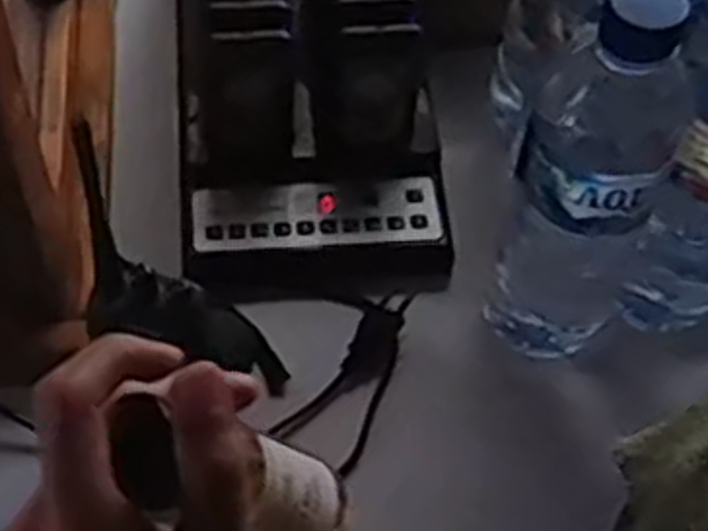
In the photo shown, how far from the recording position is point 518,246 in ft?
2.100

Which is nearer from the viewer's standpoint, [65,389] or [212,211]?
[65,389]

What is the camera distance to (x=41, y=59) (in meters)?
0.650

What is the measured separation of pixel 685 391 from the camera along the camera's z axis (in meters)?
0.625

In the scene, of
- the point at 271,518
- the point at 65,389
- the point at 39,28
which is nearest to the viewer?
the point at 65,389

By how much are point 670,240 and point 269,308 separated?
211 millimetres

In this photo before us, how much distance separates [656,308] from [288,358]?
0.195m

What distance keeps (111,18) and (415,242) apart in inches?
9.93

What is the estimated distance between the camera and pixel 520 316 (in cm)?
63.5

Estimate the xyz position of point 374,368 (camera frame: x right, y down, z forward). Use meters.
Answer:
(0.010, 0.054, 0.613)

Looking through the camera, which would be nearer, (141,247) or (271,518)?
(271,518)

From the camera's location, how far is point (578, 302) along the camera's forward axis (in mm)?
643

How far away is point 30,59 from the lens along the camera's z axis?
65.4cm

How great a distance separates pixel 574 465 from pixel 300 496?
0.291 meters

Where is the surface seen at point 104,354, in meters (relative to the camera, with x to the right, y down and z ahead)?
(-0.070, 0.025, 0.322)

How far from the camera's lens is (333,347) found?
622 millimetres

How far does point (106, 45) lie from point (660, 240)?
34.9cm

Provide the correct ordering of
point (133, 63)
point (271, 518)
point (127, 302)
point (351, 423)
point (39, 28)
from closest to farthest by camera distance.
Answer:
point (271, 518) → point (127, 302) → point (351, 423) → point (39, 28) → point (133, 63)

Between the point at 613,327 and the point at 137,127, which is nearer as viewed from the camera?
the point at 613,327

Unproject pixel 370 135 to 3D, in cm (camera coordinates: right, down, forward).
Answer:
(0.9, -7.4, 67.1)

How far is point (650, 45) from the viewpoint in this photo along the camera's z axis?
472 millimetres

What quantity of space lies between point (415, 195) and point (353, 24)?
0.105 m

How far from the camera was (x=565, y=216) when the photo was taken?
525 millimetres
